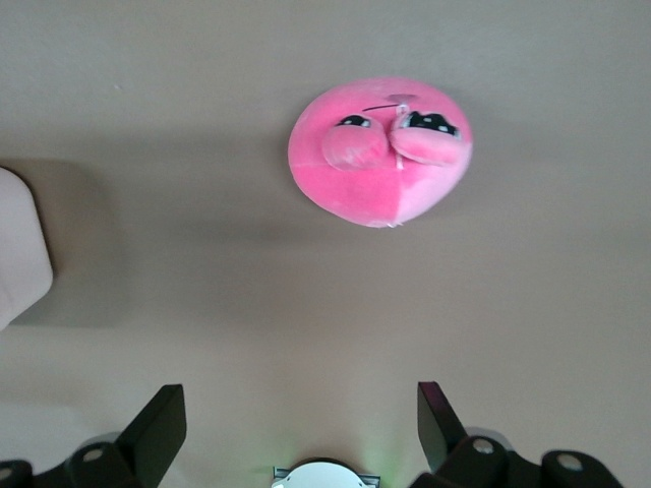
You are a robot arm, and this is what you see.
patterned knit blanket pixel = Not in the image.
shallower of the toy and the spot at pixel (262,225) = The toy.
